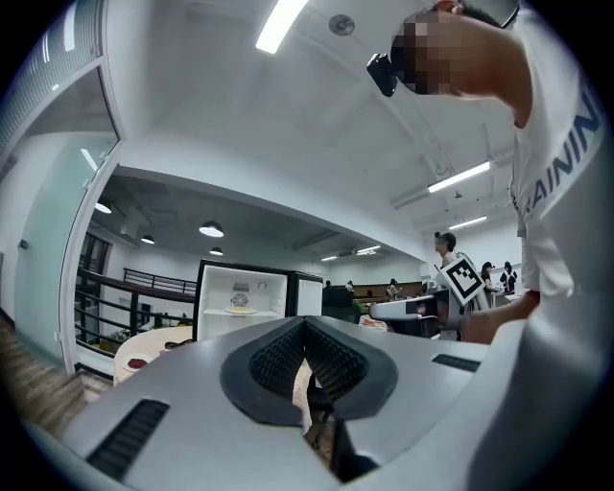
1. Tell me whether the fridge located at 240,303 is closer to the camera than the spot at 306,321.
No
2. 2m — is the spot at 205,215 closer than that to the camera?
No
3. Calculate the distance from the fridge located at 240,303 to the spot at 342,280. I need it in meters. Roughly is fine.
Looks like 5.54m.
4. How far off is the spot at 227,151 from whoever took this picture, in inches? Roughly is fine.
The depth is 60in.
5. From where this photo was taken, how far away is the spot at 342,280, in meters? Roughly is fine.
Around 5.81m.
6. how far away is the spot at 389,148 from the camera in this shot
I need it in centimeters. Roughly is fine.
I'd say 222cm.
